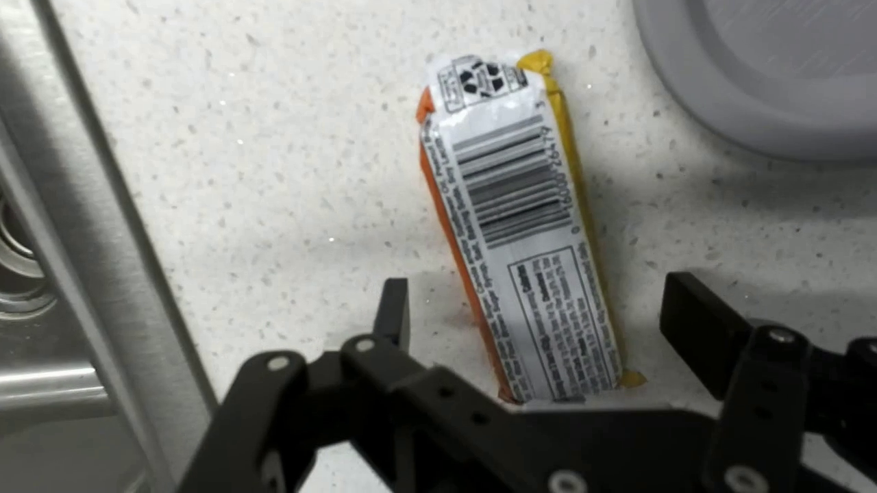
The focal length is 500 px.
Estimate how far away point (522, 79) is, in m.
0.129
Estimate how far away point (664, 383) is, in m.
0.184
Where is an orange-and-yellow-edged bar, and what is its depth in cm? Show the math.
Pixel: (521, 233)
Edges: (450, 248), (587, 209)
Size in pixels = sqrt((587 - 450)^2 + (248 - 209)^2) = 142 px
True size ≈ 4.0 cm
Distance = focal length * true size / size in pixels = 500 * 4.0 / 142 = 14.1 cm
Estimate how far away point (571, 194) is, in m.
0.135
